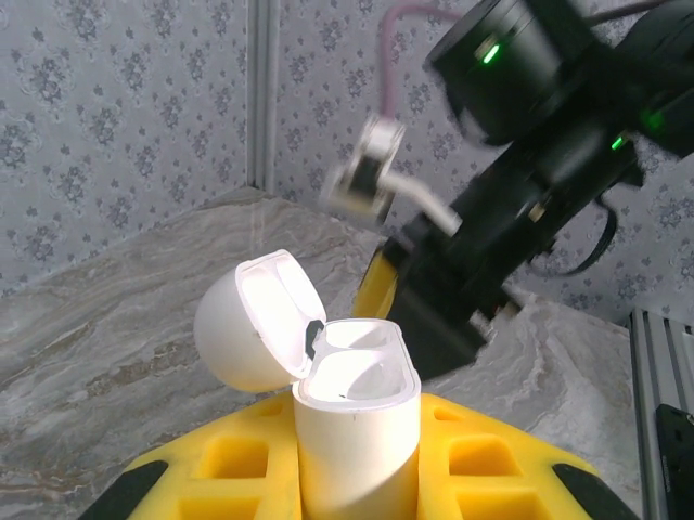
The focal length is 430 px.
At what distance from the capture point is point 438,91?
0.678m

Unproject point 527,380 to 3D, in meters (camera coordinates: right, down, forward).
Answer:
(0.219, 0.145, 0.508)

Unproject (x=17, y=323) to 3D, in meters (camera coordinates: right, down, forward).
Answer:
(-0.368, 0.071, 0.474)

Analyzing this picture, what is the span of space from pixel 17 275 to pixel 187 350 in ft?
0.833

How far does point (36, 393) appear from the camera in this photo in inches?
15.93

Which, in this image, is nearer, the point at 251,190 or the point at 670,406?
the point at 670,406

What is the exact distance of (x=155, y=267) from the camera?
59.4 centimetres

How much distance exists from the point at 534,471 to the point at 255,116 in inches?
33.03

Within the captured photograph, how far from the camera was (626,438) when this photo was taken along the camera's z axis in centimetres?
45.5

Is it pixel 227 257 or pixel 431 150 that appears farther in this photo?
pixel 431 150

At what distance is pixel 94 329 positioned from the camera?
0.482 metres

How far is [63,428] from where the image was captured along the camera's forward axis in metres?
0.379

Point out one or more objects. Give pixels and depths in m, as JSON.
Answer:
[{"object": "white charging case", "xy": [358, 424], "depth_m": 0.061}]

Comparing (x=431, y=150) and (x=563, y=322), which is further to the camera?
(x=431, y=150)

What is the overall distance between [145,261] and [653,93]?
0.594 metres

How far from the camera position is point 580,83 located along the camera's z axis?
20.2 centimetres

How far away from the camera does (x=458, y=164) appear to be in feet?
2.338

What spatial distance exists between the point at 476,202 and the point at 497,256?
31 millimetres
